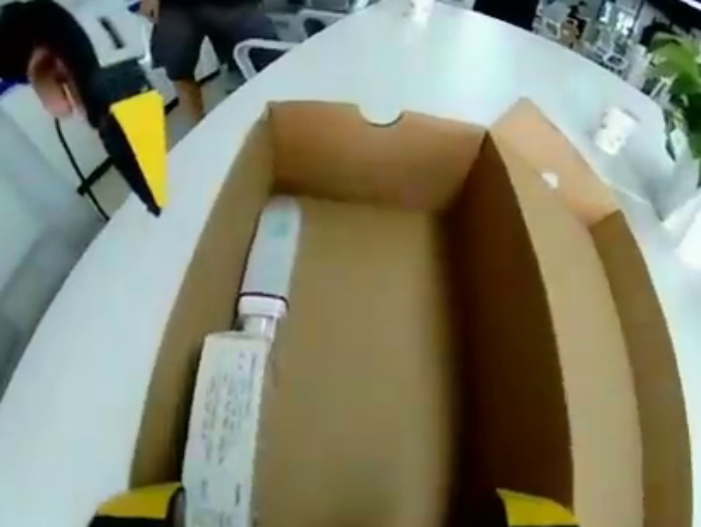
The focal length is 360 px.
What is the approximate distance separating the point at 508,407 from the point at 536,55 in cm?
103.6

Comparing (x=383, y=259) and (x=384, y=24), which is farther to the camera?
(x=384, y=24)

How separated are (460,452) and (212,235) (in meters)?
0.178

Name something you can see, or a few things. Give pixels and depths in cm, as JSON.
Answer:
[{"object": "white paper strip", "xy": [219, 476], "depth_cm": 10.8}, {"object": "box", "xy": [364, 155], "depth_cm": 25.8}]

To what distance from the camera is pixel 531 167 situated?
25.3 centimetres

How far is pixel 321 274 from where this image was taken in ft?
0.808

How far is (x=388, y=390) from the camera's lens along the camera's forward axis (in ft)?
0.659

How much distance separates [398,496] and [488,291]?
13.0cm

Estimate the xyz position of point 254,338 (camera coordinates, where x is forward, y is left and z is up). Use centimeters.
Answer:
(14.6, 4.0, -3.1)

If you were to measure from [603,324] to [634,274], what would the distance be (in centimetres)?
6.5

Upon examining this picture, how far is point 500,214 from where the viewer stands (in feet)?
0.677

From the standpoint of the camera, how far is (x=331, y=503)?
0.157m

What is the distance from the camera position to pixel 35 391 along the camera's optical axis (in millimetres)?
169

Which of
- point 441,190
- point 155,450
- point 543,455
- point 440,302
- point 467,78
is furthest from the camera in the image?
point 467,78

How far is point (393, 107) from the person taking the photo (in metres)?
0.420

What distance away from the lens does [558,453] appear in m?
0.113

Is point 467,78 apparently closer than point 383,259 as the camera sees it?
No

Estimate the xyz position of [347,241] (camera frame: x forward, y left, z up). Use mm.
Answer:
(267, 2, 16)
